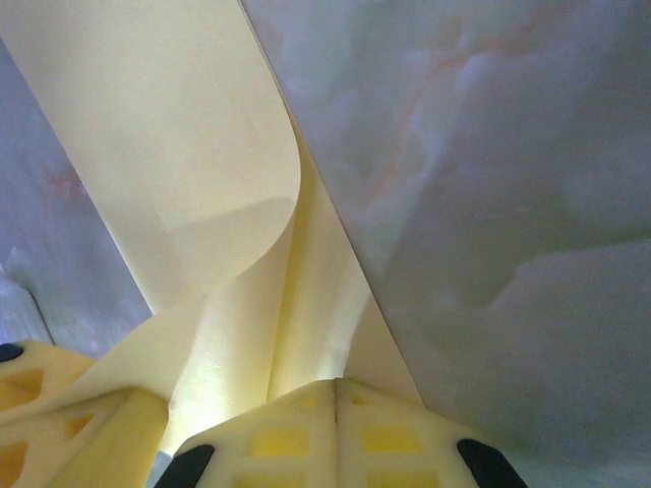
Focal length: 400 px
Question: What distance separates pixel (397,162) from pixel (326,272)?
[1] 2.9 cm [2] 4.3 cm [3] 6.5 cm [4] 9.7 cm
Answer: 1

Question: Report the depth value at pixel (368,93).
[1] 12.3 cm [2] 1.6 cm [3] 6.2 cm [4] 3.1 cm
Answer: 3

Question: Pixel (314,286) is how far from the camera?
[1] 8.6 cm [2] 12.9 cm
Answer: 1

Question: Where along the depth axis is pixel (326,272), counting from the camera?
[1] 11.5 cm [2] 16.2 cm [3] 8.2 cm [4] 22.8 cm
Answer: 3

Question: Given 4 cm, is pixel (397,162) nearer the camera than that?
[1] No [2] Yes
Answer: 1

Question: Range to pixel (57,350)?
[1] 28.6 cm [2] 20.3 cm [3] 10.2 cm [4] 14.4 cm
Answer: 3

